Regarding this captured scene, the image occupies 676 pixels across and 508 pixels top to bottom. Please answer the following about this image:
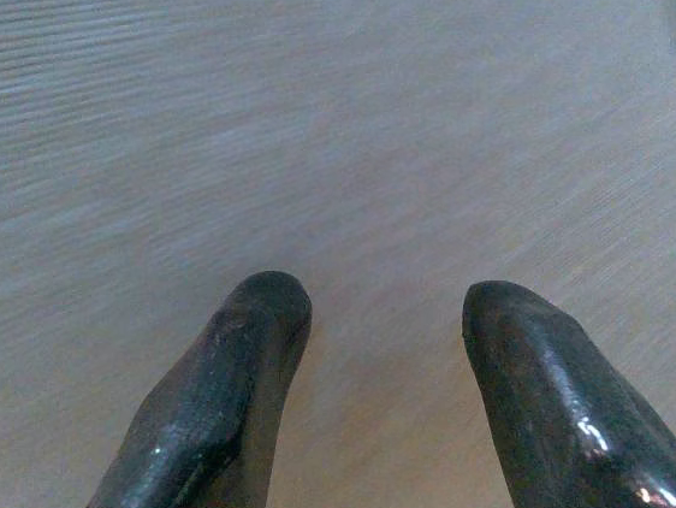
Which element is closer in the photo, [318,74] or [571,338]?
[571,338]

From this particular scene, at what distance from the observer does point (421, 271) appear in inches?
4.72

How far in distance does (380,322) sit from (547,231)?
6.0cm

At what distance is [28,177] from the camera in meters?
0.090

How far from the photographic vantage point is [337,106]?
4.32 inches

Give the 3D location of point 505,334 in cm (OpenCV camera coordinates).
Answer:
(2.6, 1.3, 7.6)

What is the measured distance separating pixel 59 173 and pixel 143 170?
0.049 ft

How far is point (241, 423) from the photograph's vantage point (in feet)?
0.199

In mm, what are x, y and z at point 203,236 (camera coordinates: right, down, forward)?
(-28, -4, 101)

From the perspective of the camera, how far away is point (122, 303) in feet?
0.321

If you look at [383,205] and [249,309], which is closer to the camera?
[249,309]

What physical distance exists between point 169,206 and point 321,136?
0.036m

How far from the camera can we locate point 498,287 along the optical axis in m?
0.087

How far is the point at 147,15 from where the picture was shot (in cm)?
9.4

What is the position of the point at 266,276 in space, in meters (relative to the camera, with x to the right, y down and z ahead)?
(-0.013, 0.004, 0.089)

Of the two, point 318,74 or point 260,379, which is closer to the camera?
point 260,379

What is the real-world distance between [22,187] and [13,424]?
0.046 metres

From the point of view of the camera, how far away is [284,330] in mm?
82

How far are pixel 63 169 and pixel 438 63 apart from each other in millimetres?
88

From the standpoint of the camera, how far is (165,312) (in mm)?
101

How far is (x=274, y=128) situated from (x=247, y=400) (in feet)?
0.203
